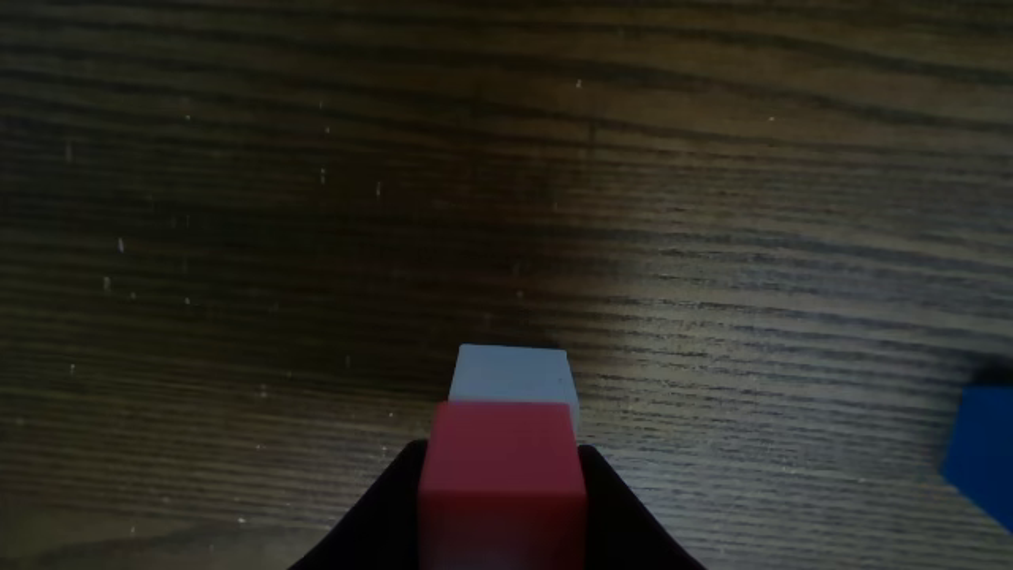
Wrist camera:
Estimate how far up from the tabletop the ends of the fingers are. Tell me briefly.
The tool tip's height over the tabletop is 3.5 centimeters.

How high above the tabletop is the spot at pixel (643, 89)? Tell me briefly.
The spot at pixel (643, 89) is 0.0 centimeters above the tabletop.

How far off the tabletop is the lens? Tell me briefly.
The camera is 11.8 centimeters above the tabletop.

